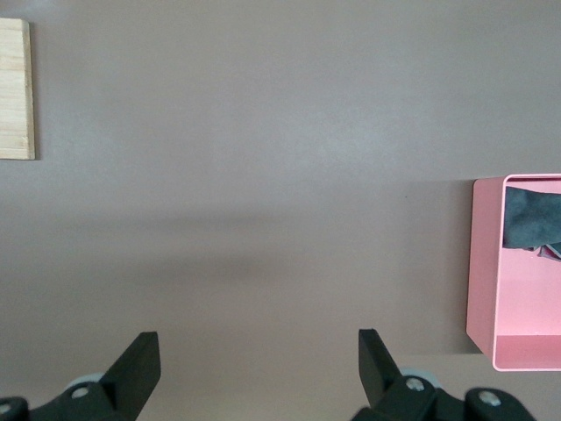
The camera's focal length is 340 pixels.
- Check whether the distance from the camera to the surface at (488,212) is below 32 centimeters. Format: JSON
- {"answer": false}
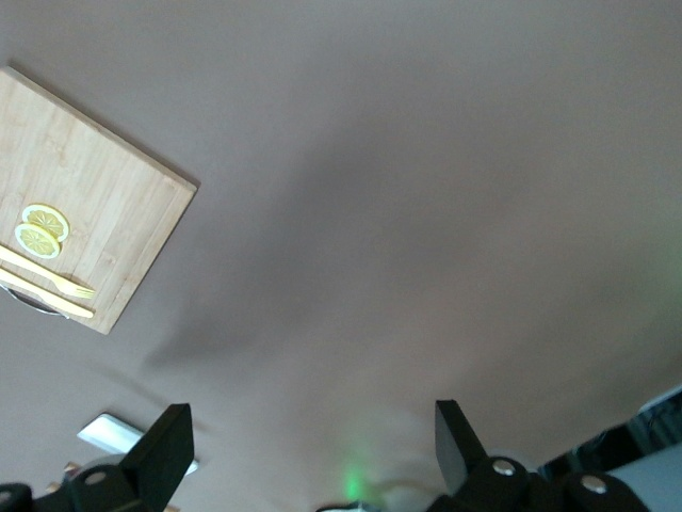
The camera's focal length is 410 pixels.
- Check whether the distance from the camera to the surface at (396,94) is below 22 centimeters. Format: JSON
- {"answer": false}
